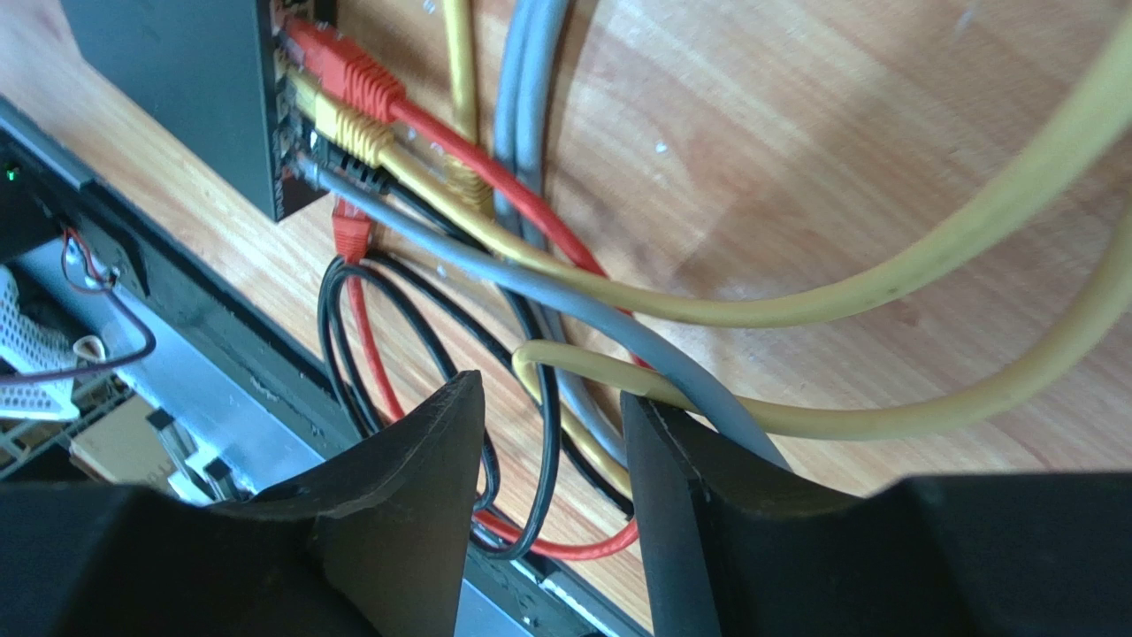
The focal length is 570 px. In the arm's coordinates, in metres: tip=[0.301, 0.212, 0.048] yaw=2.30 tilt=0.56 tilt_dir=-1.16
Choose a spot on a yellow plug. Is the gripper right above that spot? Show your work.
Yellow plug: pixel (348, 134)
Spot straight below the gripper: (617, 306)
Offset right in the picture ≈ -0.077 m
Offset up in the picture ≈ 0.046 m
Picture right, in the arm's axes = (cos(yaw), sin(yaw)) = (cos(2.30), sin(2.30)) = (-0.666, 0.746)
Picture up, in the arm's axes = (-sin(yaw), cos(yaw)) = (-0.746, -0.666)
Move = offset right · picture right + offset up · picture up = -0.077 · (-0.666, 0.746) + 0.046 · (-0.746, -0.666) = (0.017, -0.088) m
Goal = tip + move = (0.301, 0.212) + (0.017, -0.088) = (0.318, 0.124) m
Length of the move = √(0.017² + (-0.088)²) = 0.090 m
Lined up (within 0.02 m)? 0.090 ≥ 0.02, so no
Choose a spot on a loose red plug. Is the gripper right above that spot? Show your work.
Loose red plug: pixel (349, 228)
Spot straight below the gripper: (617, 306)
Offset right in the picture ≈ -0.105 m
Offset up in the picture ≈ 0.000 m
Picture right, in the arm's axes = (cos(yaw), sin(yaw)) = (cos(2.30), sin(2.30)) = (-0.666, 0.746)
Picture up, in the arm's axes = (-sin(yaw), cos(yaw)) = (-0.746, -0.666)
Move = offset right · picture right + offset up · picture up = -0.105 · (-0.666, 0.746) + 0.000 · (-0.746, -0.666) = (0.070, -0.078) m
Goal = tip + move = (0.301, 0.212) + (0.070, -0.078) = (0.371, 0.134) m
Length of the move = √(0.070² + (-0.078)²) = 0.105 m
Lined up (within 0.02 m)? 0.105 ≥ 0.02, so no
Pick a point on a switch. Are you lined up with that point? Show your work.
Switch: pixel (187, 80)
Spot straight below the gripper: (617, 306)
Offset right in the picture ≈ -0.142 m
Offset up in the picture ≈ 0.052 m
Picture right, in the arm's axes = (cos(yaw), sin(yaw)) = (cos(2.30), sin(2.30)) = (-0.666, 0.746)
Picture up, in the arm's axes = (-sin(yaw), cos(yaw)) = (-0.746, -0.666)
Move = offset right · picture right + offset up · picture up = -0.142 · (-0.666, 0.746) + 0.052 · (-0.746, -0.666) = (0.056, -0.141) m
Goal = tip + move = (0.301, 0.212) + (0.056, -0.141) = (0.357, 0.071) m
Length of the move = √(0.056² + (-0.141)²) = 0.152 m
Lined up (within 0.02 m)? 0.152 ≥ 0.02, so no
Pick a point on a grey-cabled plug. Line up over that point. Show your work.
Grey-cabled plug: pixel (319, 173)
Spot straight below the gripper: (617, 306)
Offset right in the picture ≈ -0.099 m
Offset up in the picture ≈ 0.027 m
Picture right, in the arm's axes = (cos(yaw), sin(yaw)) = (cos(2.30), sin(2.30)) = (-0.666, 0.746)
Picture up, in the arm's axes = (-sin(yaw), cos(yaw)) = (-0.746, -0.666)
Move = offset right · picture right + offset up · picture up = -0.099 · (-0.666, 0.746) + 0.027 · (-0.746, -0.666) = (0.046, -0.092) m
Goal = tip + move = (0.301, 0.212) + (0.046, -0.092) = (0.347, 0.120) m
Length of the move = √(0.046² + (-0.092)²) = 0.103 m
Lined up before the move (within 0.02 m)? 0.103 ≥ 0.02, so no
